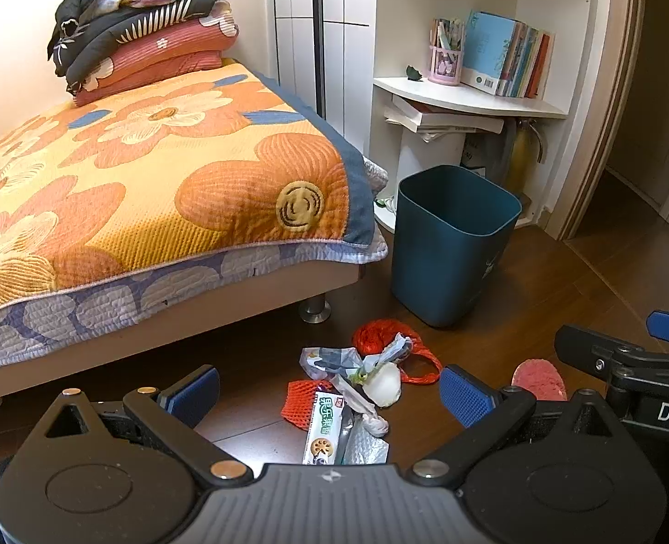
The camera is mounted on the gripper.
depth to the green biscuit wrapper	21.0 inches.
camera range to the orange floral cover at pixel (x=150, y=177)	18.2 inches.
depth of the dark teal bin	22.5 inches.
